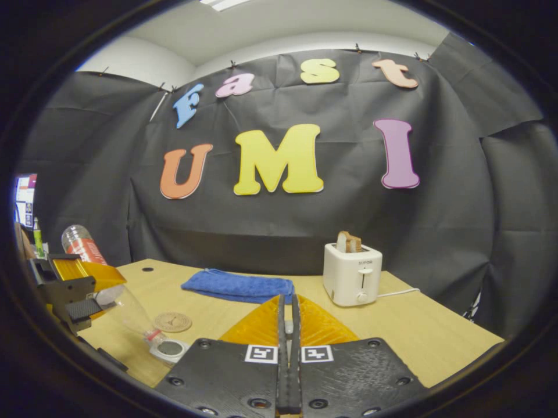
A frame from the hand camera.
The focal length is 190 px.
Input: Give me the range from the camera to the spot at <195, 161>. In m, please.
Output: 0.826 m
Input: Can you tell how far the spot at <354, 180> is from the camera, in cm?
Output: 59.7 cm
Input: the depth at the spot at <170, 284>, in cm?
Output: 54.0 cm
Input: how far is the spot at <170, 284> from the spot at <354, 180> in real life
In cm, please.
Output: 77.1 cm
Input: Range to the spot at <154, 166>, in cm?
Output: 90.1 cm
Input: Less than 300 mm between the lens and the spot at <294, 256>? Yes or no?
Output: no
